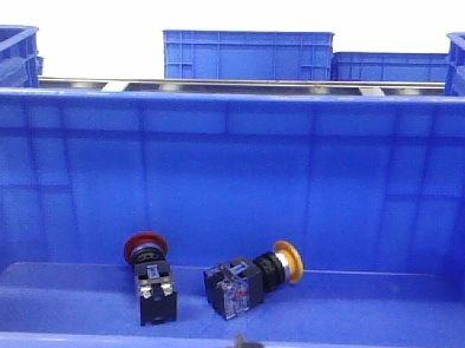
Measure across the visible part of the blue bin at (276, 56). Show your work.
Actual size ≈ 41.8 cm
Opposite edges: (165, 54), (330, 56)
Apparent size = √((330 − 165)² + (56 − 54)²) = 165 px
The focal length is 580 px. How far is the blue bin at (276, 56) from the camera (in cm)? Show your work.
Depth = focal length × actual size ÷ apparent size = 580 × 41.8 ÷ 165 = 146.9 cm
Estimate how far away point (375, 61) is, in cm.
178.4
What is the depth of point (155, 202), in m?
0.502
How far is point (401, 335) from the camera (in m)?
0.452
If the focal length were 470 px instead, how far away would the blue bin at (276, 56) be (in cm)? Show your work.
Depth = focal length × actual size ÷ apparent size = 470 × 41.8 ÷ 165 = 119.1 cm
